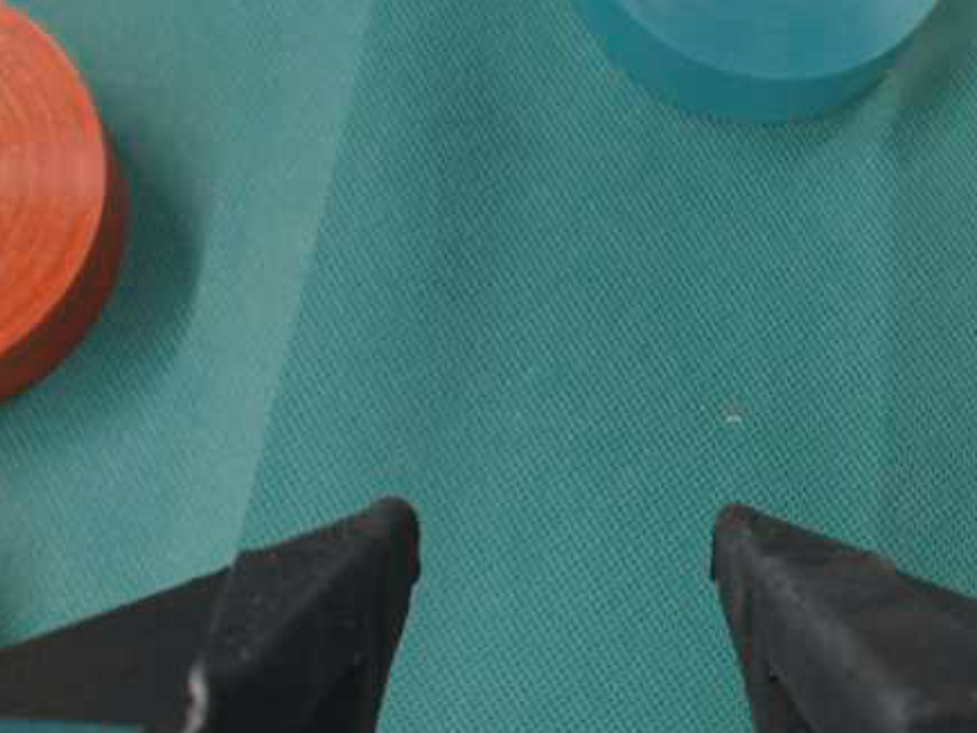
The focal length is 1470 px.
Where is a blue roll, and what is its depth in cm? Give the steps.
Position in the image: (729, 48)
Endpoints: (587, 23), (921, 23)
Size in the image = 921 − 587 = 334 px
True size ≈ 6.0 cm
Depth = focal length × true size ÷ size in the image = 1470 × 6.0 ÷ 334 = 26.4 cm
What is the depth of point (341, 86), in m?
0.267
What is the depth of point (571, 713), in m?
0.248
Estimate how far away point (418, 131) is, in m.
0.267
